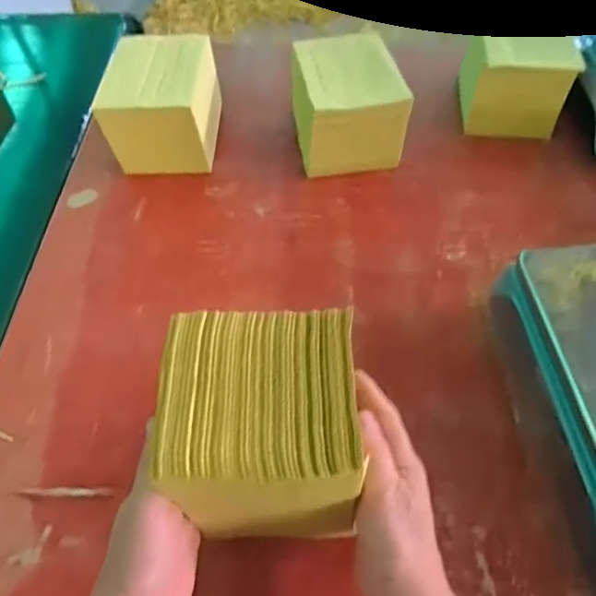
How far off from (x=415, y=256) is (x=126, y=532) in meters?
0.421

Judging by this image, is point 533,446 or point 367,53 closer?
point 533,446

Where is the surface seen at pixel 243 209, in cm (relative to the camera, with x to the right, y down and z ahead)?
(-7.0, -11.2, 66.3)

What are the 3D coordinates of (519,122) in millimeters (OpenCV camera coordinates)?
(293, -232, 690)

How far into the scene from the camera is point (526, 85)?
0.658 m

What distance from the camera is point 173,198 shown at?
681 millimetres

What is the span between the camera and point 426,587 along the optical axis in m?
0.318

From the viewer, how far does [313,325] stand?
0.365 m

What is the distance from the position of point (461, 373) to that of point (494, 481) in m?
0.103

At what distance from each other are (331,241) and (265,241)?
0.079 m

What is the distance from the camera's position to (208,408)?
0.333m

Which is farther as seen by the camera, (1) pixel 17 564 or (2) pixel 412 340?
(2) pixel 412 340

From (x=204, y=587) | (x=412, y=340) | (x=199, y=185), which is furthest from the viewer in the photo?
(x=199, y=185)

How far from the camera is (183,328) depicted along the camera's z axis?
0.370 meters

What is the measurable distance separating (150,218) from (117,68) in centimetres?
19.2

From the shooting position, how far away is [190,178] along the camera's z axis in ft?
2.312

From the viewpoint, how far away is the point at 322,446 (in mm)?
315

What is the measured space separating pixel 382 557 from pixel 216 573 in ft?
0.512

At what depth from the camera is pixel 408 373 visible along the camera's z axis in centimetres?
51.3

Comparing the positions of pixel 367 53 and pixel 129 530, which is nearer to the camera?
pixel 129 530

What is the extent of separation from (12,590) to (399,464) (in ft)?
1.077

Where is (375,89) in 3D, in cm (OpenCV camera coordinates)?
(9.3, -24.9, 62.2)

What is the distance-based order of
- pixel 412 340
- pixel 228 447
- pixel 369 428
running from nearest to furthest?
pixel 228 447 < pixel 369 428 < pixel 412 340
